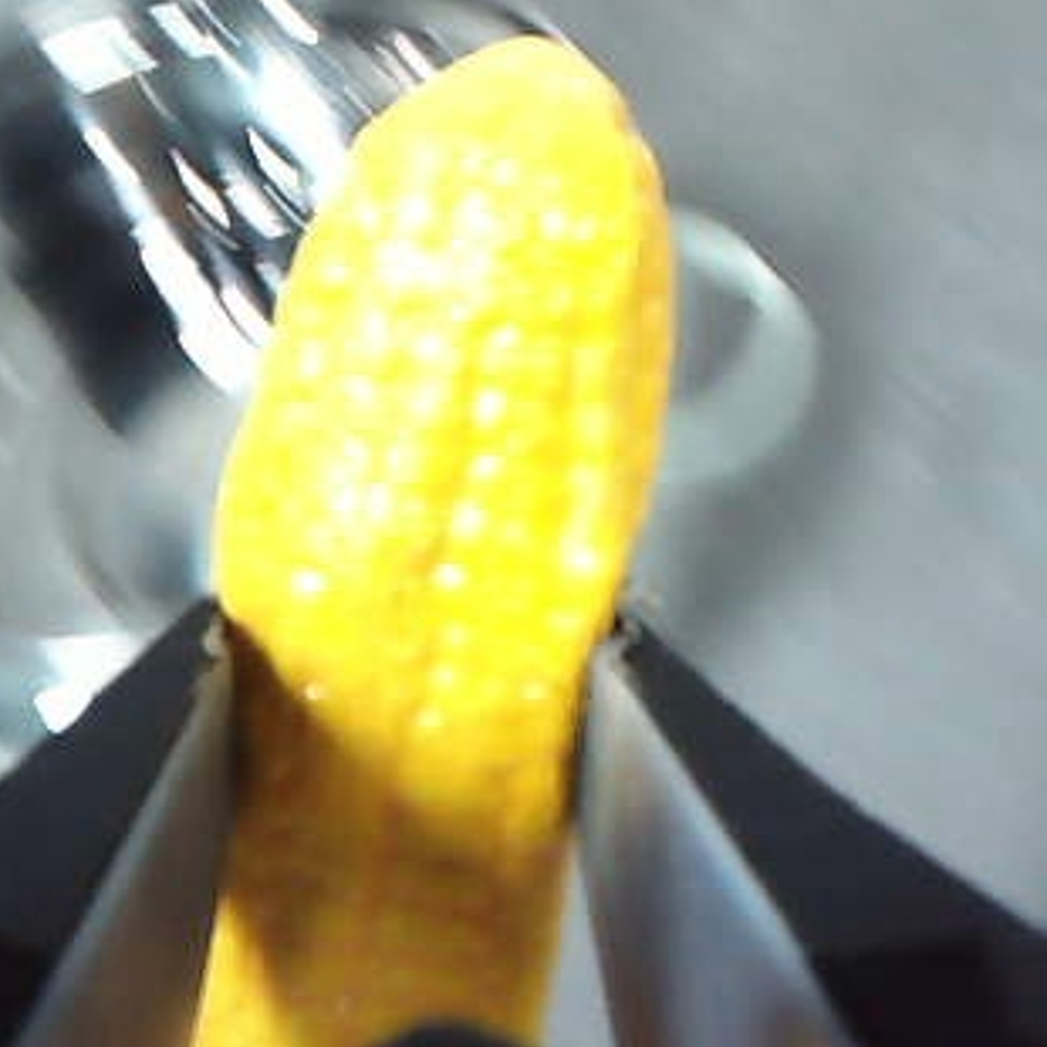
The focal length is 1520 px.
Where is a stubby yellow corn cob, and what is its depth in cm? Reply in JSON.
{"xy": [440, 474], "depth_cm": 11.3}
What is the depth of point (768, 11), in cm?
60.1
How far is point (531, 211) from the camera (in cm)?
11.3
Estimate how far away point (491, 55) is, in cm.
12.5
